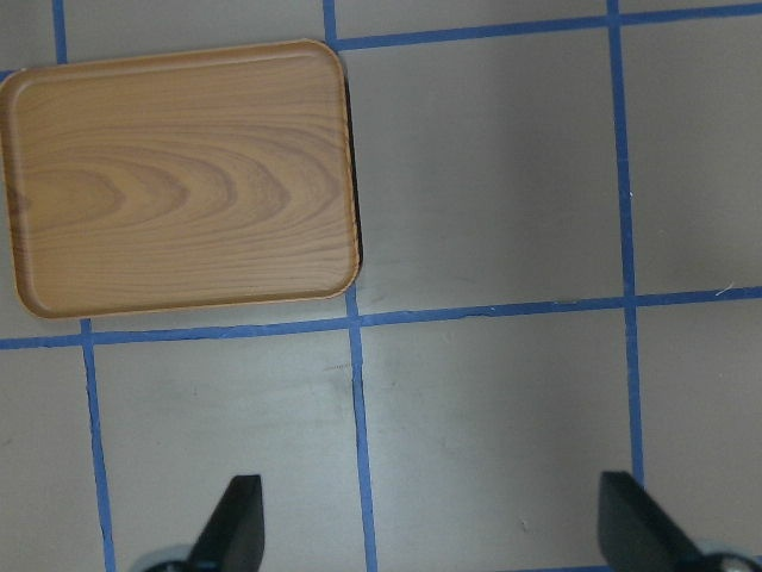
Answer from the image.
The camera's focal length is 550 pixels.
tool tip to the tray @ column 175, row 179 along axis ... 0.343 m.
in-plane offset from the tool axis to the tray @ column 175, row 179 ... Left 0.198 m / up 0.118 m.
